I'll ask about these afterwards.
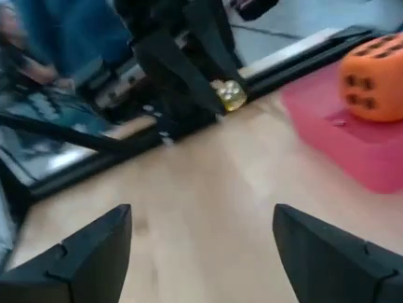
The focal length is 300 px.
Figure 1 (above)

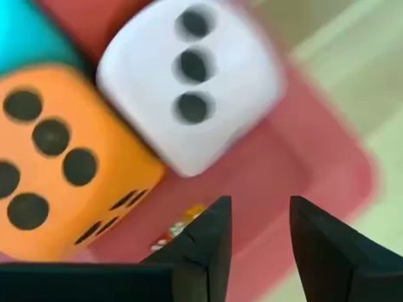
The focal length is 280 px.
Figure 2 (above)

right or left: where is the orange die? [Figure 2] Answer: left
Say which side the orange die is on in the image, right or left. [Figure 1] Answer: right
